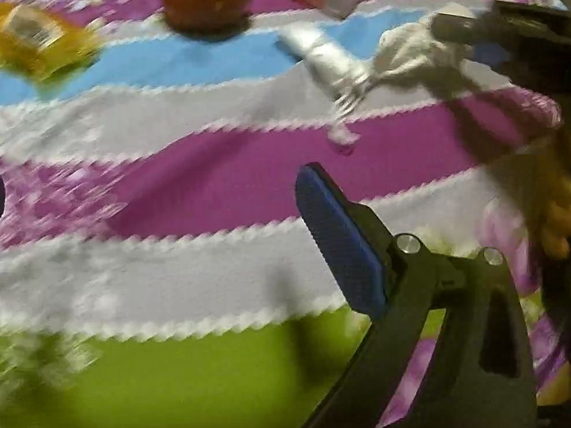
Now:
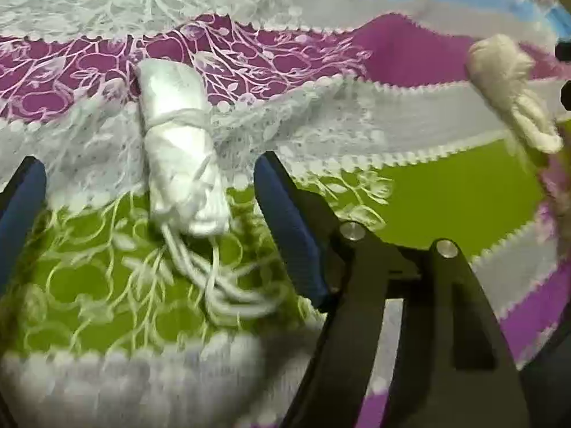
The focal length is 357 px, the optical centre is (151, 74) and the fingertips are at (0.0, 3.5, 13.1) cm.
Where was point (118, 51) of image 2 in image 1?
out of view
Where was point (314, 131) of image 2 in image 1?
[26, 290]
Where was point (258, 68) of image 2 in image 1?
[17, 213]
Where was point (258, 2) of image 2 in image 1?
[44, 132]
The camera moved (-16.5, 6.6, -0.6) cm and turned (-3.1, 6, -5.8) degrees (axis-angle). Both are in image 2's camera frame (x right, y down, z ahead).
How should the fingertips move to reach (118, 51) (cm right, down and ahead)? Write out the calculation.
Match in image 1: out of view, so can't triangulate
Depth ≈ 19.3 cm
Right of the camera = (x - centre x) × depth / focal length = (118 - 151) × 19.3 / 357 = -1.8 cm
Down from the camera = (y - centre y) × depth / focal length = (51 - 74) × 19.3 / 357 = -1.2 cm
From the fingertips = (right, down, depth) - fingertips = (-1.8, -1.2, 19.3) - (0.0, 3.5, 13.1) = (-1.8, -4.7, 6.2) cm
If I closed now, would that point be between the fingertips? no
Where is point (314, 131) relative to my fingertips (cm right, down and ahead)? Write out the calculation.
Match in image 1: (26, 290)
Lens distortion: too large to triangulate
Depth ≈ 15.6 cm
Right of the camera ≈ 7.8 cm
Down from the camera ≈ 2.7 cm
From the fingertips = (right, down, depth) - fingertips = (7.8, 2.7, 15.6) - (0.0, 3.5, 13.1) = (7.8, -0.8, 2.5) cm
If I closed now, would that point be between the fingertips? no
